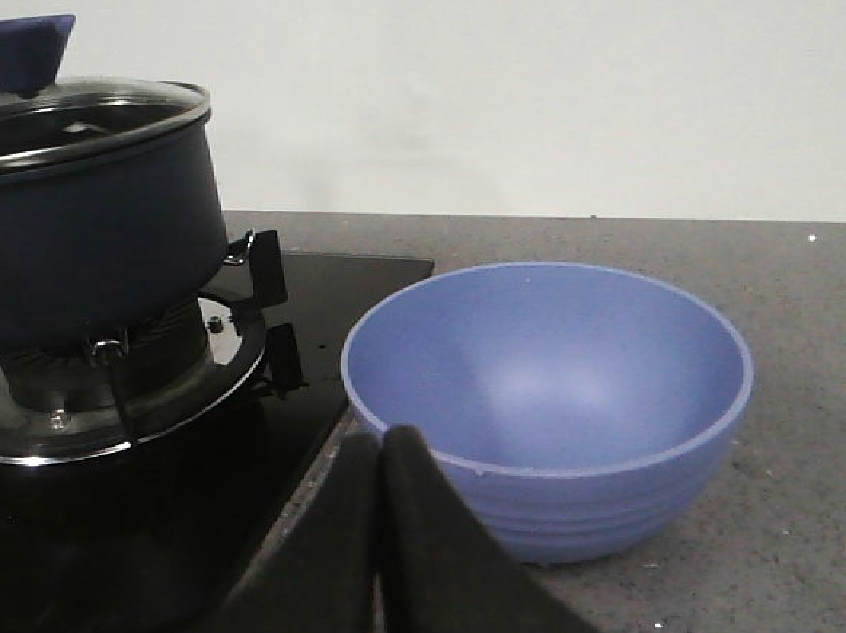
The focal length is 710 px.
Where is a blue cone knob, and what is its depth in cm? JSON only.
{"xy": [10, 51], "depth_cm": 32.8}
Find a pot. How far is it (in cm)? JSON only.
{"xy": [61, 232], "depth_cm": 30.8}
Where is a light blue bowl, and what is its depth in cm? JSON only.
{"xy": [549, 393], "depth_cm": 34.1}
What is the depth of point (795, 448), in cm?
31.3
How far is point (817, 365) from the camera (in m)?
0.368
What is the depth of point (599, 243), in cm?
52.9
